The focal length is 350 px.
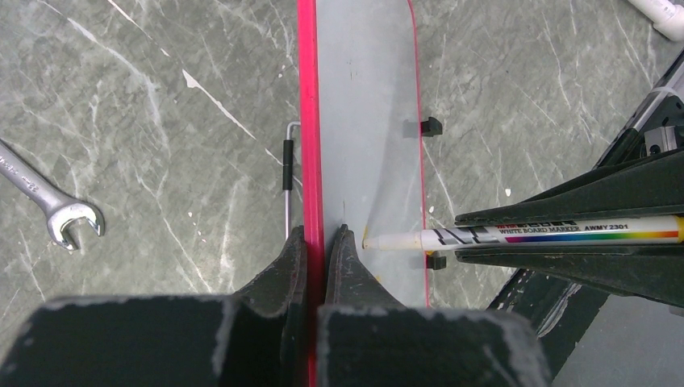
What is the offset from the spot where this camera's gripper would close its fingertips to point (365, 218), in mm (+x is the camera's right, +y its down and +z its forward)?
(19, -6, 28)

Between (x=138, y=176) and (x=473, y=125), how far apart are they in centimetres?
37.8

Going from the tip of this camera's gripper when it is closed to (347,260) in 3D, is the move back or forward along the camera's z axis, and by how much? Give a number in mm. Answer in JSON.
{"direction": "back", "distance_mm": 47}

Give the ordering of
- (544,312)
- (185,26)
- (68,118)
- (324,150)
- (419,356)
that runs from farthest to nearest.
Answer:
(544,312)
(185,26)
(68,118)
(324,150)
(419,356)

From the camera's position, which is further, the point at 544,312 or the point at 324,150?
the point at 544,312

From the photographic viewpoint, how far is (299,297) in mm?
78

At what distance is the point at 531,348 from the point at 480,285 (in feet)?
1.390

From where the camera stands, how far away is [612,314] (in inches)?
17.81

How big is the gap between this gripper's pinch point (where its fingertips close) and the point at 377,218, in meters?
0.058

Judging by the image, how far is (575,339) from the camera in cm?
43.7

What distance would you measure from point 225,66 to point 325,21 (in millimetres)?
261

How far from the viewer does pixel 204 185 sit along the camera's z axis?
1.159 feet

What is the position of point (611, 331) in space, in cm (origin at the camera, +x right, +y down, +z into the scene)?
(35.5, 17.8, 45.1)

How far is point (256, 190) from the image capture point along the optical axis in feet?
1.195

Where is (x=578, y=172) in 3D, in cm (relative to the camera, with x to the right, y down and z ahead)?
(31.4, -3.0, 45.6)

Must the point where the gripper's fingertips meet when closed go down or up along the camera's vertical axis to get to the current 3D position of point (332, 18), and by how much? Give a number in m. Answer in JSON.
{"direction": "up", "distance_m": 0.093}

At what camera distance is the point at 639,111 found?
1.597ft

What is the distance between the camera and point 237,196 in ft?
1.181

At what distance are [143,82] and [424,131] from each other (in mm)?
302

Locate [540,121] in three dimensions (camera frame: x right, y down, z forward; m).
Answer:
(0.258, -0.096, 0.448)

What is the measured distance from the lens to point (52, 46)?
0.330 m

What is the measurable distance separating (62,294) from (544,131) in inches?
22.35

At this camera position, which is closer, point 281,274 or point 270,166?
point 281,274

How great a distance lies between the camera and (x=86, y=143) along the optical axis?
332 millimetres

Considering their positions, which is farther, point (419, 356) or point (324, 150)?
point (324, 150)

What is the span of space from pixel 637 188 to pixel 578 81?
446 mm

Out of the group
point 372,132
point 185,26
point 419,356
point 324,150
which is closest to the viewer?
point 419,356
